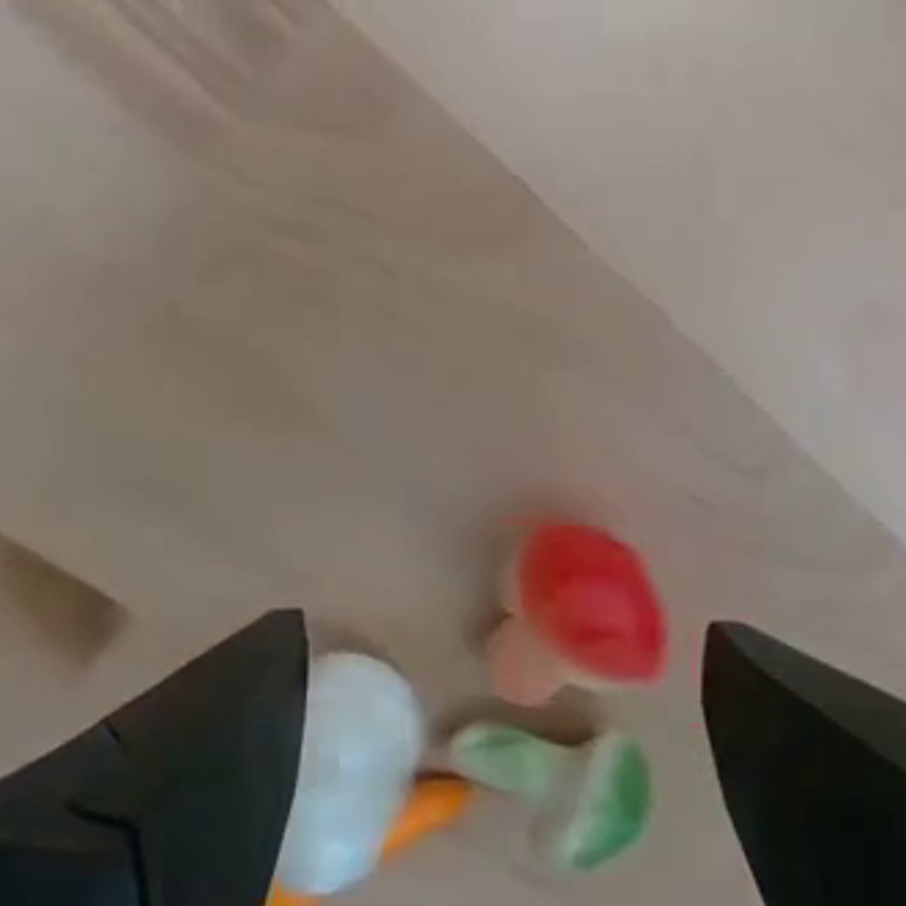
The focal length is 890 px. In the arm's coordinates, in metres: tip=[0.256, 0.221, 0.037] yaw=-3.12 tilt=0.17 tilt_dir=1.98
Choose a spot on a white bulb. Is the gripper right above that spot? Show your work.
White bulb: at (348, 795)
Spot straight below the gripper: (477, 487)
Gap right in the image ≈ -0.023 m
Gap up in the image ≈ -0.043 m
Image right, in the arm's axes = (cos(yaw), sin(yaw)) = (cos(-3.12), sin(-3.12)) = (-1.000, -0.022)
Image up, in the arm's axes = (-sin(yaw), cos(yaw)) = (0.022, -1.000)
Move = gap right * image right + gap up * image up = -0.023 * (-1.000, -0.022) + (-0.043) * (0.022, -1.000) = (0.022, 0.044) m
Target = tip + move = (0.256, 0.221) + (0.022, 0.044) = (0.278, 0.265) m
Length of the move = sqrt(0.022^2 + 0.044^2) = 0.049 m
Lined up (within 0.02 m)? 0.049 >= 0.02, so no
